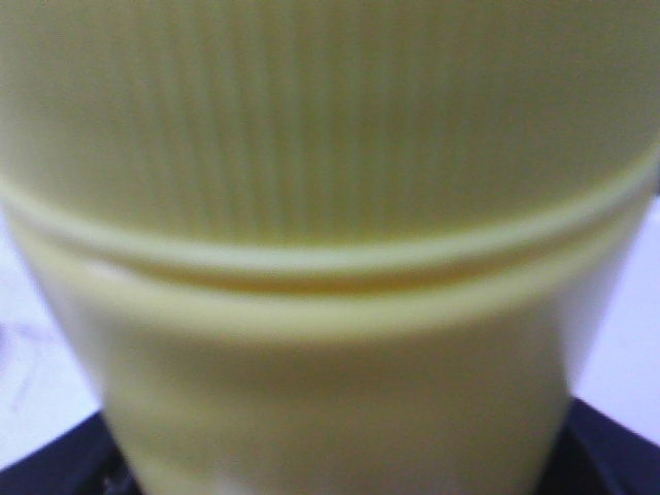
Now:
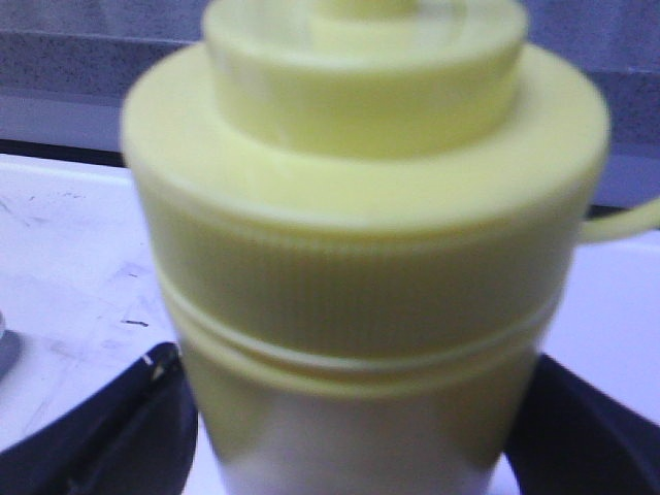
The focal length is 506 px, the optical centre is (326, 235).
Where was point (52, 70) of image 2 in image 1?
out of view
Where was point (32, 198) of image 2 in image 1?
out of view
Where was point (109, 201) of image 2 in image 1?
hidden
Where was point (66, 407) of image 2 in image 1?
[43, 380]
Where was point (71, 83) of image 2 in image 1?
out of view
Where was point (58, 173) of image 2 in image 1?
out of view
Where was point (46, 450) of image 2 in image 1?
on the gripper
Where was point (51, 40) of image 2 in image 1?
out of view
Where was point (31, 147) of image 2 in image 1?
out of view
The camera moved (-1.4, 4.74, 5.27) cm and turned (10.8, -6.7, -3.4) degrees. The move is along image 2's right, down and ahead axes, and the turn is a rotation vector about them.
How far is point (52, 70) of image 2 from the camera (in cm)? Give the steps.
In image 1: out of view, so can't triangulate
Estimated depth ~ 33.0 cm
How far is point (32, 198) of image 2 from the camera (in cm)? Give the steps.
In image 1: out of view, so can't triangulate
Estimated depth ~ 34.5 cm
